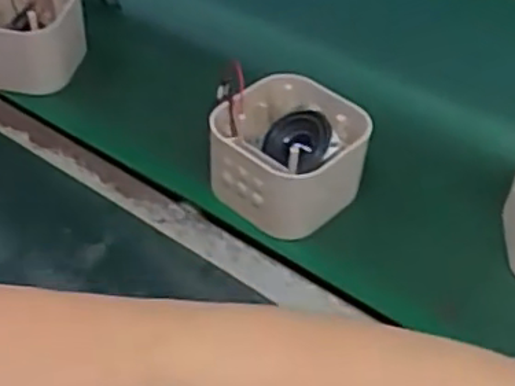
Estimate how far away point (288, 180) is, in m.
0.494
